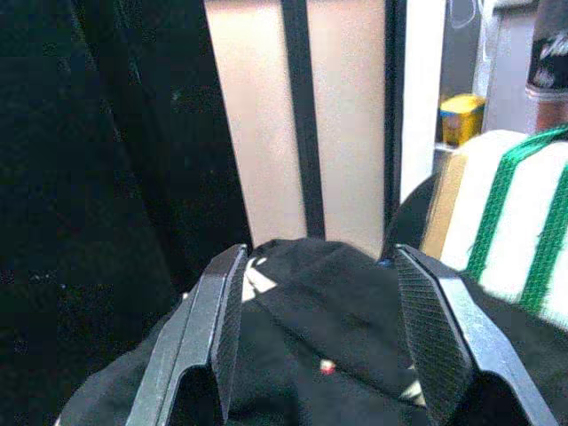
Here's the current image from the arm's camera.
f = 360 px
Find out if the shirt near (338, 356) is farther than 7 centimetres from the camera
A. No B. Yes
B
For this image, determine the depth of the surface at (453, 335).
A. 2.3 centimetres B. 7.3 centimetres C. 4.1 centimetres
B
Depth of the surface at (509, 173) minus depth of the surface at (380, 359)?
A. 4.4 centimetres B. 7.2 centimetres
B
Compute the depth of the surface at (76, 87) in camera coordinates.
A. 59.7 centimetres B. 31.8 centimetres
B
Is the surface at (100, 110) more in the foreground than the surface at (316, 281)?
A. No B. Yes
A
Report the depth value at the surface at (339, 102).
A. 86.5 centimetres B. 184.0 centimetres
A
The surface at (316, 281) and the shirt near (338, 356): distance?
A. 3.8 centimetres B. 2.2 centimetres
A
